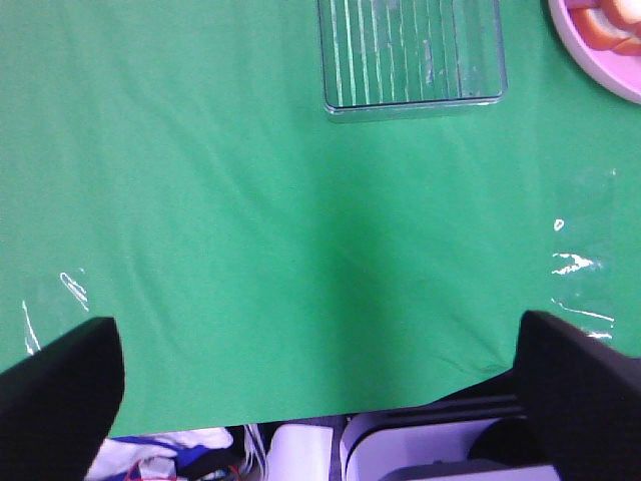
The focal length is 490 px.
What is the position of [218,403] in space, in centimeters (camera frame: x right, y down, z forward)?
(-7.6, 14.0, 37.7)

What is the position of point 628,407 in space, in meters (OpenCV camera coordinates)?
(0.051, 0.031, 0.082)

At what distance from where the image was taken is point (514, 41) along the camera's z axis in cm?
41.2

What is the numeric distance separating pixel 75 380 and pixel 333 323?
29.8cm

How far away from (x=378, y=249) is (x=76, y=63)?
0.279m

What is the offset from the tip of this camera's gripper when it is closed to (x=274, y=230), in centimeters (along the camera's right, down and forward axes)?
(-3.4, -2.2, 26.9)

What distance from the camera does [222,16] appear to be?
401 mm

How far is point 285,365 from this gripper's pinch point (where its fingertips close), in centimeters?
27.4

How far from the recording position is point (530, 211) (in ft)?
1.317

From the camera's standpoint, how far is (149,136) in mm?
391

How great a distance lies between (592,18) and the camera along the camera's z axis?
0.391 meters

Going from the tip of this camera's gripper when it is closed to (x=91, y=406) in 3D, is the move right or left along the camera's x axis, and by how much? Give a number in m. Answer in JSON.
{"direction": "left", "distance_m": 0.048}

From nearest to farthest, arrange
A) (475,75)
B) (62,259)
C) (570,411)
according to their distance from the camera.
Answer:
(570,411) → (62,259) → (475,75)

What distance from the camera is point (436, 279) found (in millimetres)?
393

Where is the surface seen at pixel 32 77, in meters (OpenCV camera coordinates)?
(-0.224, -0.110, 0.390)

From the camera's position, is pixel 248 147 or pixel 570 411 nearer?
pixel 570 411

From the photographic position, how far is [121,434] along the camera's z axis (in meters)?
0.372

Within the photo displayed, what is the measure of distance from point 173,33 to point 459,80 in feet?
0.765

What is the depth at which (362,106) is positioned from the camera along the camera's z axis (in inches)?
15.40

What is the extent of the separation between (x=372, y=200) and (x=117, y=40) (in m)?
0.239

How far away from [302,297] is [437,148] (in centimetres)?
16.1

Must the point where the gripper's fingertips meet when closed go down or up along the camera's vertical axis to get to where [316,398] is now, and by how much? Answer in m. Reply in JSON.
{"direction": "down", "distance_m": 0.106}

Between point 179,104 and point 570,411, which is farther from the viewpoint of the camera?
point 179,104

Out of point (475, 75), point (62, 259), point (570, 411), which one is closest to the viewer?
point (570, 411)

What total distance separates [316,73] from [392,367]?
0.241 meters

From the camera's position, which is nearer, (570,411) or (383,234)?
(570,411)

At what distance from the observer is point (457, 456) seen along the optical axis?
14.82 inches
